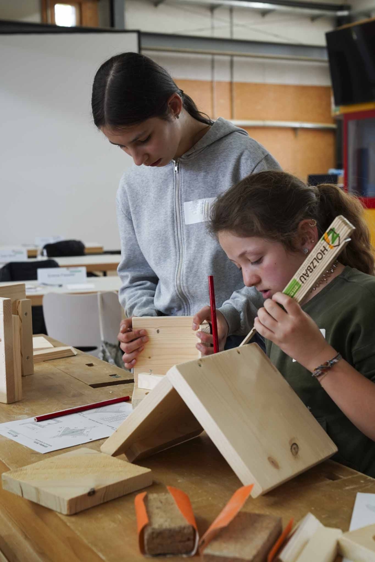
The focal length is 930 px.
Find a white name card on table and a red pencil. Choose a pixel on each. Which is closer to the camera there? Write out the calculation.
White name card on table: pixel (61, 275), depth ~ 370.9 cm
Red pencil: pixel (80, 408), depth ~ 149.2 cm
Depths: 149.2 < 370.9
Closer: red pencil
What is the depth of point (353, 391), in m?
1.25
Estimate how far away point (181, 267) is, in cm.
181.0
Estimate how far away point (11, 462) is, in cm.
127.3
